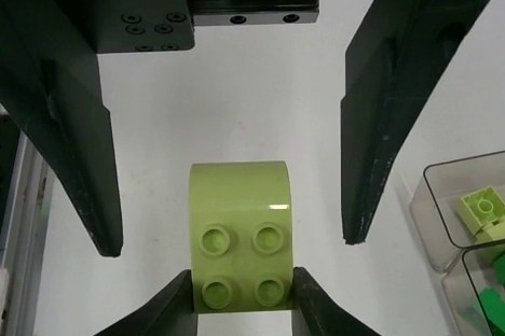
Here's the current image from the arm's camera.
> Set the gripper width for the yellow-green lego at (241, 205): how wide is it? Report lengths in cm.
About 3.2 centimetres.
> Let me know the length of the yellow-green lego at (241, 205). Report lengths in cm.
About 4.9 centimetres.
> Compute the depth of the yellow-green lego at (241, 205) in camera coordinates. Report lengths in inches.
About 5.3 inches.
